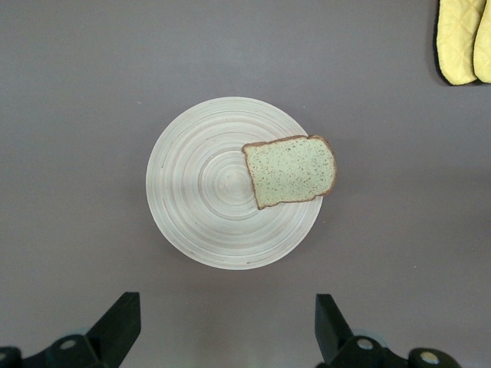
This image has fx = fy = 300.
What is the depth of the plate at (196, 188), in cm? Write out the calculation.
Real size ≈ 29.8 cm
Opposite edges: (210, 100), (252, 268)
Size in pixels = √((252 - 210)² + (268 - 100)²) = 173 px
Depth = focal length · real size / size in pixels = 300 · 29.8 / 173 = 51.7 cm
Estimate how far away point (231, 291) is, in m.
0.581
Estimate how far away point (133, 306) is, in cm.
14.1
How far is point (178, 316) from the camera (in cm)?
58.7
